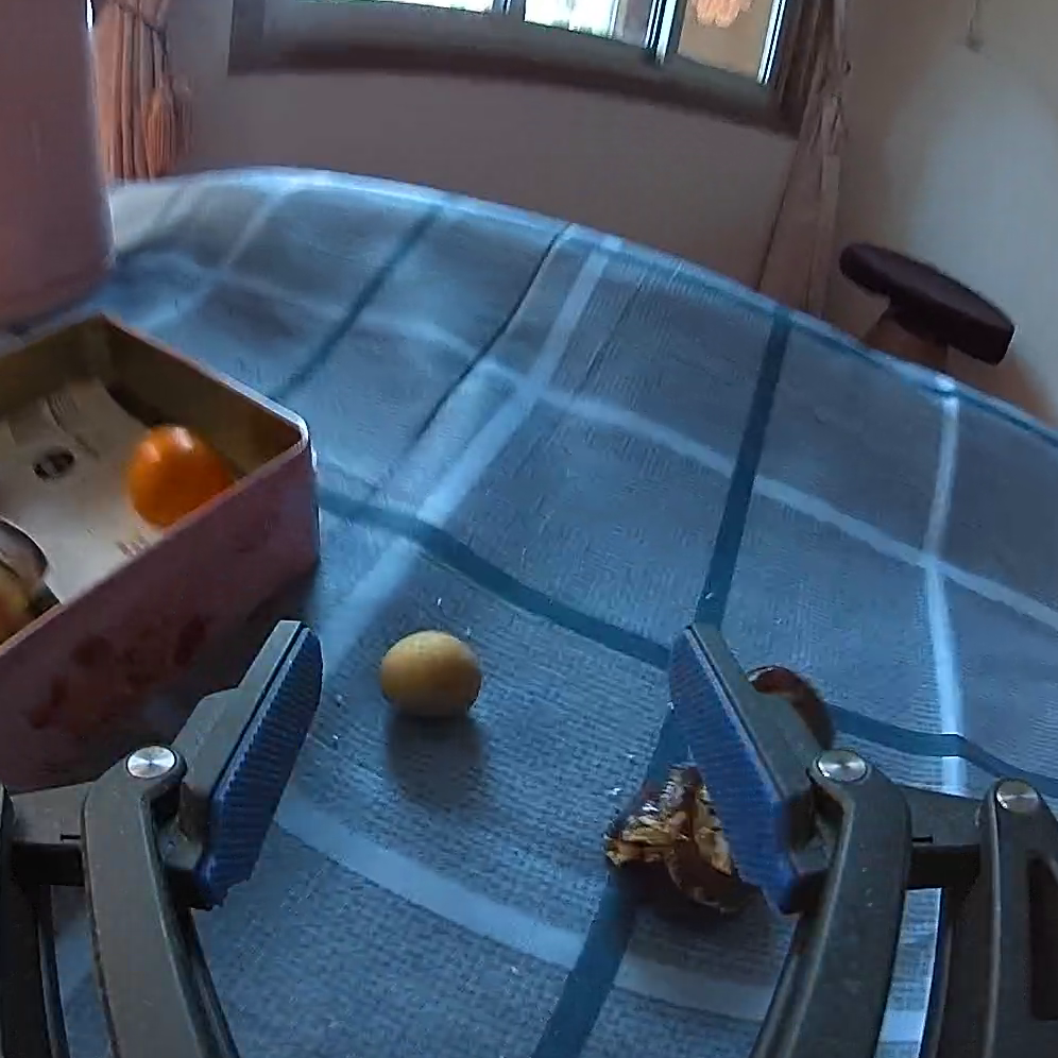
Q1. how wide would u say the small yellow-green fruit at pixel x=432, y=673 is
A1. approx. 28 mm

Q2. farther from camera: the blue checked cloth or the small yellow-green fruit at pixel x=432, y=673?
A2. the blue checked cloth

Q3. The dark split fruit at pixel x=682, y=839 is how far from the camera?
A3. approx. 128 mm

